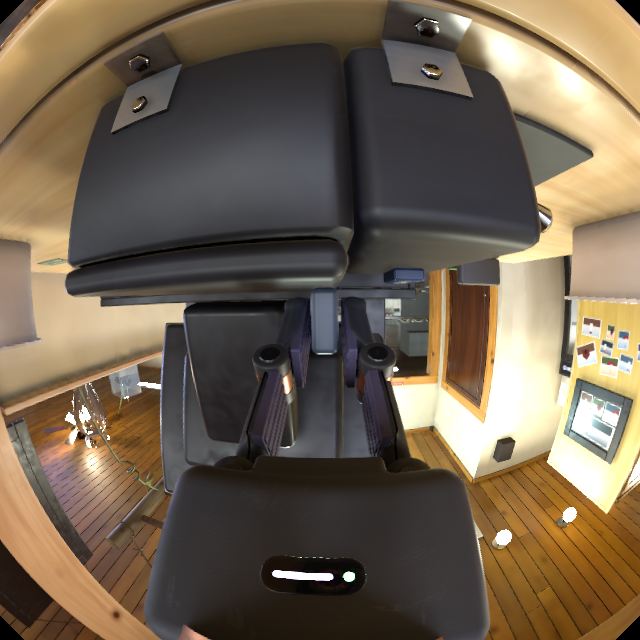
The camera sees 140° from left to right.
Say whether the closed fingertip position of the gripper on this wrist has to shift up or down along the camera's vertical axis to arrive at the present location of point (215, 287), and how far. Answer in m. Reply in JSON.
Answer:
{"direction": "up", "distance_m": 0.017}

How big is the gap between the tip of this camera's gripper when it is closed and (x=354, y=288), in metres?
0.129

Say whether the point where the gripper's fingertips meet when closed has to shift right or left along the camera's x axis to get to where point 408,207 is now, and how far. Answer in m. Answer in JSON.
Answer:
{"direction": "right", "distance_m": 0.021}

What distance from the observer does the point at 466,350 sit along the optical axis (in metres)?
2.266

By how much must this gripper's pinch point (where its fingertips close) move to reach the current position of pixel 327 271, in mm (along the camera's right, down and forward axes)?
(-1, -19, -68)

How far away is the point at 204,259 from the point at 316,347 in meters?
0.063

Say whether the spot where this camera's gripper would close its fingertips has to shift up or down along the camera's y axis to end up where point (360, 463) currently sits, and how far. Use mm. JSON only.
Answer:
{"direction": "down", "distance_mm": 29}

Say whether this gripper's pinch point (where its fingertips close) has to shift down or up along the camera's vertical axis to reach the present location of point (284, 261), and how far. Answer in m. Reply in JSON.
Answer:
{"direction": "up", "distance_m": 0.021}

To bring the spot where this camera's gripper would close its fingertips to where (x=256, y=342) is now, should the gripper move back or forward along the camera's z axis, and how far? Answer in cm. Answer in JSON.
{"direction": "forward", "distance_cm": 14.5}

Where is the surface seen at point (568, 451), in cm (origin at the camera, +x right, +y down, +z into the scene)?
(162.0, 85.7, 100.1)

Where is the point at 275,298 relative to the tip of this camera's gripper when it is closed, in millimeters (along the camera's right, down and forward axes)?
(-47, -27, 123)

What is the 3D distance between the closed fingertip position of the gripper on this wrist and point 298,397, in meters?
0.252

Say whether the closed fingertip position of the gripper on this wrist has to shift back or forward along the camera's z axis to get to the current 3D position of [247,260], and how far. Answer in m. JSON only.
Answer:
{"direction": "back", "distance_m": 0.068}

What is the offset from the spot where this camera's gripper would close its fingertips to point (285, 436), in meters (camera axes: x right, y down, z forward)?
(-0.047, 0.143, 0.175)

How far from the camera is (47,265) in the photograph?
0.365 metres

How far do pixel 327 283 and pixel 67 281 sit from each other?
10.7 cm

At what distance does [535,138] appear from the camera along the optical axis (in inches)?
3.52

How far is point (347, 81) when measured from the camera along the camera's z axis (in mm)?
66

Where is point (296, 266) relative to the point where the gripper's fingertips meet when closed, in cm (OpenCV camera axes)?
(-0.9, -2.0, -6.8)
